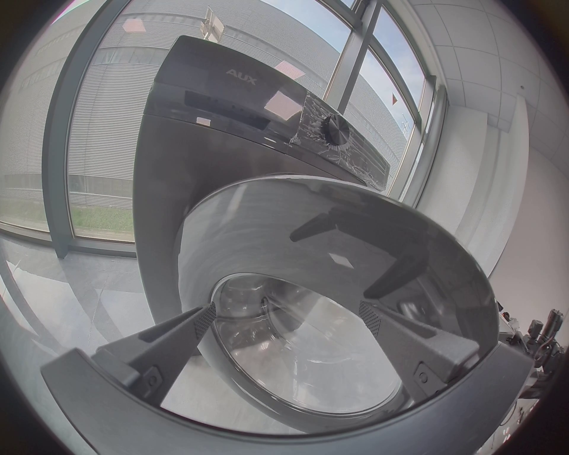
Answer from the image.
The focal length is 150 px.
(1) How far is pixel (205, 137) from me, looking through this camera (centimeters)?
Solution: about 16.9 cm
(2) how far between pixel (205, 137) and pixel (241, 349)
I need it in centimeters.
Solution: about 71.0 cm
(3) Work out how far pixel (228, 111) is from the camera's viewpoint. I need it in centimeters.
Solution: about 16.4 cm
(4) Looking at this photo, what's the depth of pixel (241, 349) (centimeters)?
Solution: about 51.1 cm
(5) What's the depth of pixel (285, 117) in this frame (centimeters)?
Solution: about 19.6 cm
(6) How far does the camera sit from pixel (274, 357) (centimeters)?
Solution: about 52.7 cm
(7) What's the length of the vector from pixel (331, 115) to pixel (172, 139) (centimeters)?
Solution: about 25.4 cm
